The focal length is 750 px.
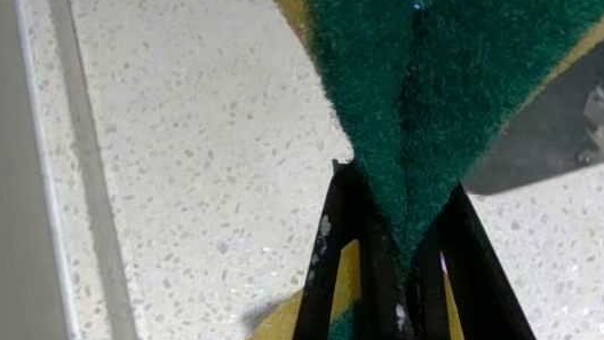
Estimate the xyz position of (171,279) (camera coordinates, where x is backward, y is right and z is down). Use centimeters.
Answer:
(-33.3, -5.8, 4.9)

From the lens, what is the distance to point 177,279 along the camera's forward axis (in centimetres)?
33.3

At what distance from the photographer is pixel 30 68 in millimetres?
327

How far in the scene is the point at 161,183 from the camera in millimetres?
353

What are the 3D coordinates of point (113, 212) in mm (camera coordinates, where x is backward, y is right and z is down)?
(-347, -86, 20)

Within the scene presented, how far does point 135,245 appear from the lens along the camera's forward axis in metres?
0.34

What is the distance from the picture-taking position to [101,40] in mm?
388

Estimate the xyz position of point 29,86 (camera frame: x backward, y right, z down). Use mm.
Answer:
(-322, -115, -35)

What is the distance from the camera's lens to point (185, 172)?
1.166ft

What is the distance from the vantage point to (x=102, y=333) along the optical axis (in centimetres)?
27.6

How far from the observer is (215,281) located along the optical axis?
1.088 feet

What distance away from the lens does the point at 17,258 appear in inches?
9.84

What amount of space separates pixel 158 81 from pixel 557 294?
8.52 inches
